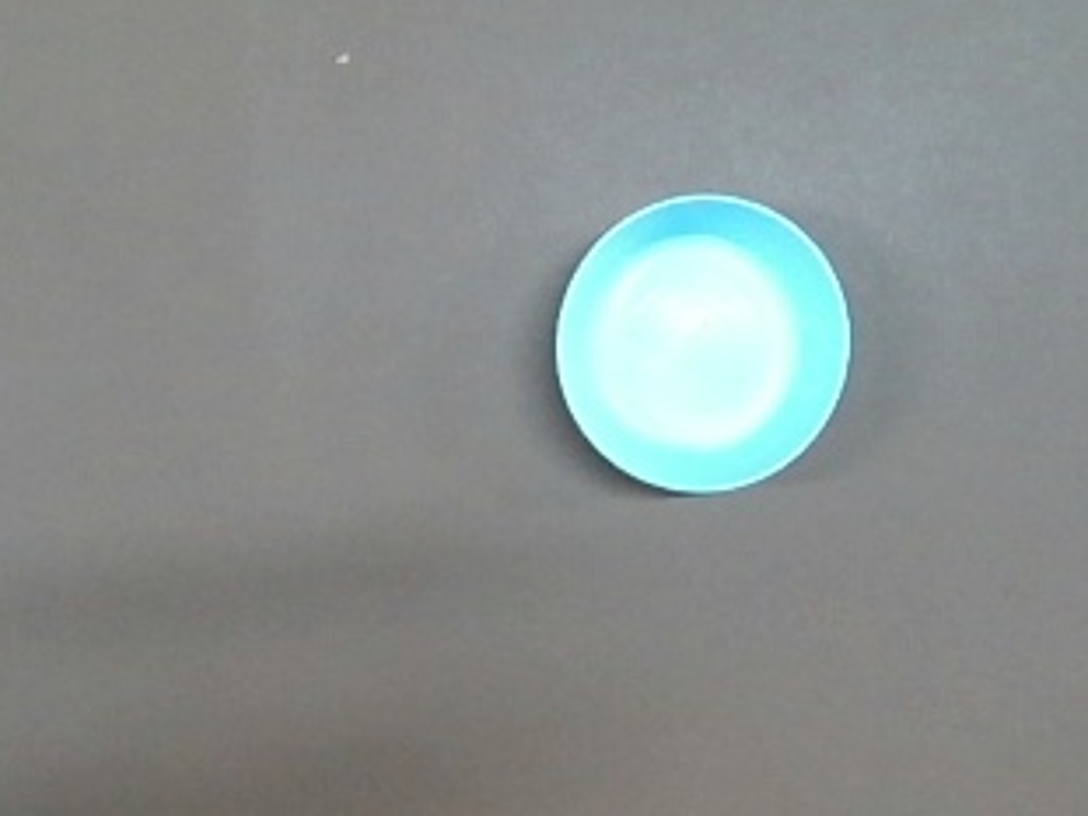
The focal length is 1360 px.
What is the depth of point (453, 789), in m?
0.63
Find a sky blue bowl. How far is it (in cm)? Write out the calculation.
Position in the image: (701, 323)
Endpoints: (703, 197), (703, 492)
Span in pixels = 492 − 197 = 295 px
Physical span ≈ 12.3 cm
Distance = focal length × physical span ÷ span in pixels = 1360 × 12.3 ÷ 295 = 56.7 cm
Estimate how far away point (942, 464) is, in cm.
60.0
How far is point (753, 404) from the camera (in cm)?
59.3
